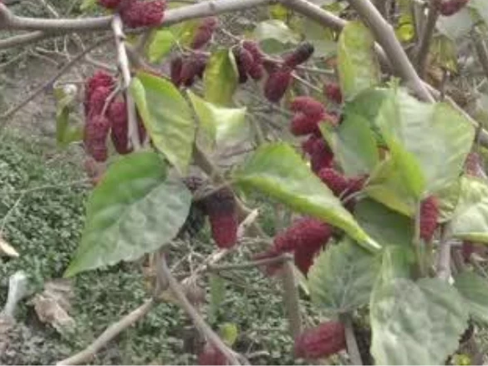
1. Tell me the distance between the camera and the red berry on stem at (221,217). [centimetres] No need to be exact. Return JSON.
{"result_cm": 62}
2. The red berry on stem at (221,217): how wide? [centimetres] No need to be exact. Return JSON.
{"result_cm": 1}
3. how big is the red berry on stem at (221,217) lengthwise
[centimetres] No need to be exact. Return JSON.
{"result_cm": 2}
